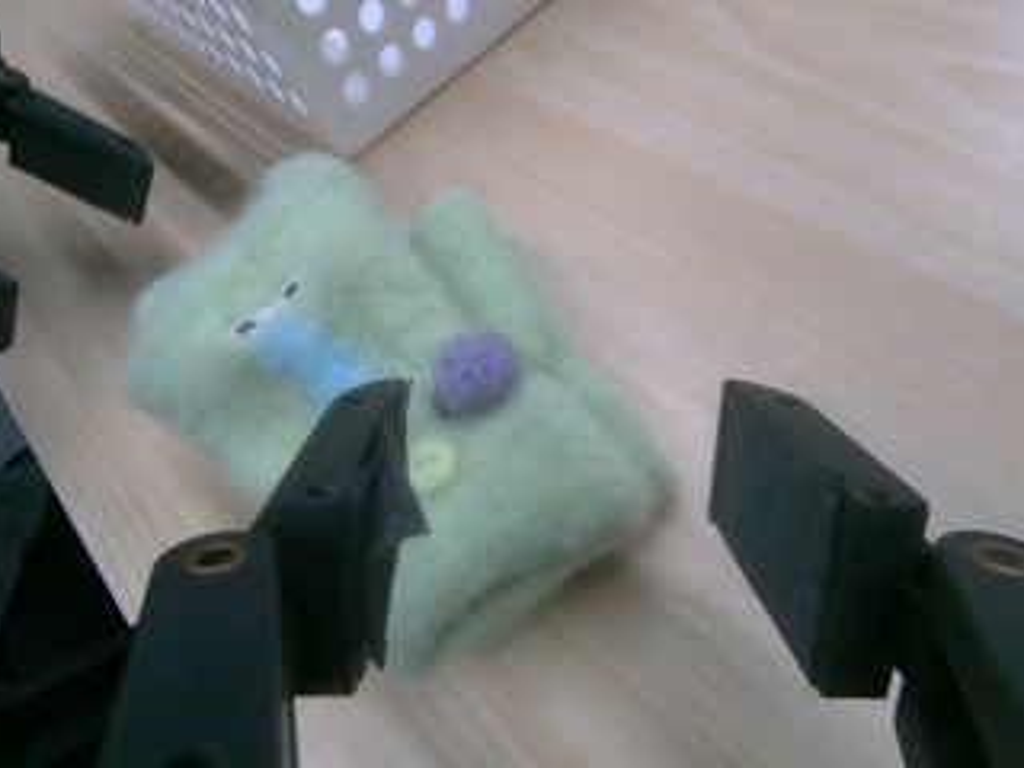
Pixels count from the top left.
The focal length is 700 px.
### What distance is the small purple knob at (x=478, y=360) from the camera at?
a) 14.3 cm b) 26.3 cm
a

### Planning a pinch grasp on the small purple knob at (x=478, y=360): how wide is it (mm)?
17 mm

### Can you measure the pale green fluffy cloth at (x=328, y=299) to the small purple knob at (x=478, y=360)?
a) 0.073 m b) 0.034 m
b

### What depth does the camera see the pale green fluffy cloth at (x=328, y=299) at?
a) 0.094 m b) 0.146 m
b

